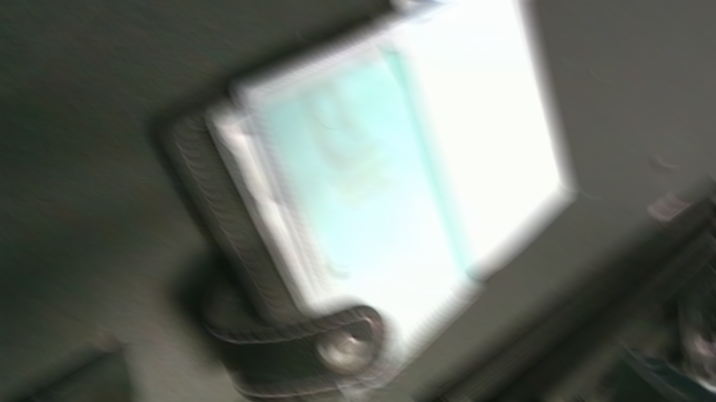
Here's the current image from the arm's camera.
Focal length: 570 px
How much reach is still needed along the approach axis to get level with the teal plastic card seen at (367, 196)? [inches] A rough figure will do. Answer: 3
